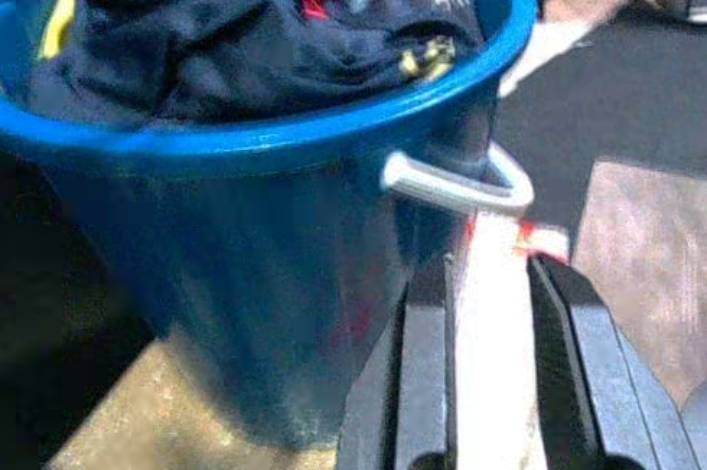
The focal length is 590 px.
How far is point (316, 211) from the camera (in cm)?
24.4
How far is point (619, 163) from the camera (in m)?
1.08
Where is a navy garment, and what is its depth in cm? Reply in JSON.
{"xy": [205, 43], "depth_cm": 28.8}
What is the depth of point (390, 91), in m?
0.29
